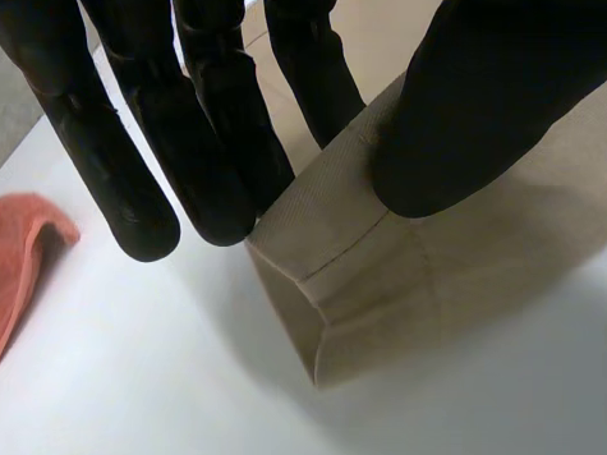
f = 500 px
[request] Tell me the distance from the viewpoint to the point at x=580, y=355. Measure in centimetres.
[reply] 11.3 centimetres
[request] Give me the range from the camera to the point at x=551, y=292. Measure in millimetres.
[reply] 126 millimetres
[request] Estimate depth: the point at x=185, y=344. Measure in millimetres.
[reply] 189 millimetres
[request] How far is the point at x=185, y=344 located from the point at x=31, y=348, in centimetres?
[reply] 12.3 centimetres
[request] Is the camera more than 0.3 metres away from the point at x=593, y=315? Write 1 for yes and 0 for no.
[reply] 0
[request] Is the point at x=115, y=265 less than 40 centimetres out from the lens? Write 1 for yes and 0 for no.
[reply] 1
